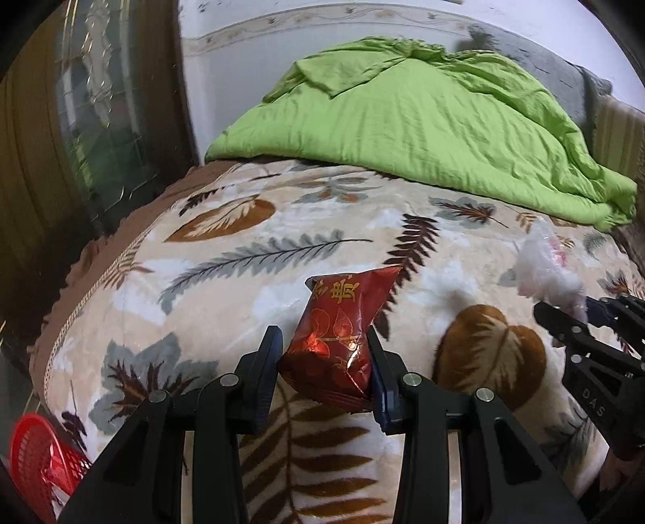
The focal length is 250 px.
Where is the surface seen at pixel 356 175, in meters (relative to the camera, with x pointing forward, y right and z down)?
(0.474, 0.072, -0.188)

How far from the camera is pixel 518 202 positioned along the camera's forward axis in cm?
40.3

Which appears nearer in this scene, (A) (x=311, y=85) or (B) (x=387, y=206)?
(B) (x=387, y=206)

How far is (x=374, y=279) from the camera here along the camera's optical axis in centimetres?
10.3

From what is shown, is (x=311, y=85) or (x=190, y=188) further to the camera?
(x=311, y=85)

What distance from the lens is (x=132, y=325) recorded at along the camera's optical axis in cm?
19.4

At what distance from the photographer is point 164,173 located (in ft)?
2.56

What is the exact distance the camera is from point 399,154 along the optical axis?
0.46 metres

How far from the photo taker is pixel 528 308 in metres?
0.21

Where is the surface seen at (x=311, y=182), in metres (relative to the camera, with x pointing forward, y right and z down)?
(0.433, -0.018, -0.155)

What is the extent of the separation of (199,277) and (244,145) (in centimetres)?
40.4

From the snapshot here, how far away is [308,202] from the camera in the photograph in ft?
1.27

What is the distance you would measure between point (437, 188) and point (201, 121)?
0.98m

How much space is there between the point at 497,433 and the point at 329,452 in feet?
0.36

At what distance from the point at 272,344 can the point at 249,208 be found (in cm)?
30.0

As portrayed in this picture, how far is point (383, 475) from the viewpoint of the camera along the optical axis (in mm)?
111

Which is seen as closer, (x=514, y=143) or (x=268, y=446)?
(x=268, y=446)

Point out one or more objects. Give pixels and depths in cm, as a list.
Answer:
- red snack packet (338, 342): 9.1 cm
- duvet (423, 133): 44.4 cm
- blanket (242, 282): 24.8 cm
